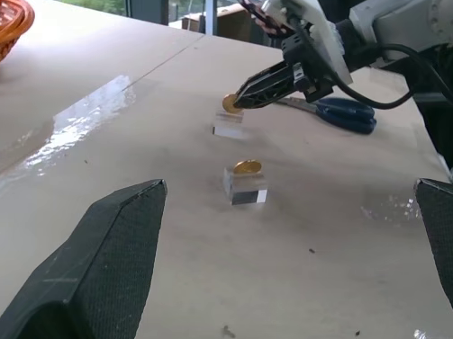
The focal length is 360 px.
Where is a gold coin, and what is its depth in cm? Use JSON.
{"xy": [245, 167], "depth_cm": 28.3}
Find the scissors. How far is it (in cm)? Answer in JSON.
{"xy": [349, 115], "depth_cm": 42.7}
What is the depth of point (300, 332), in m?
0.20
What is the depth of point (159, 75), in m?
0.48
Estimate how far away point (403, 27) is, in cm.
29.0
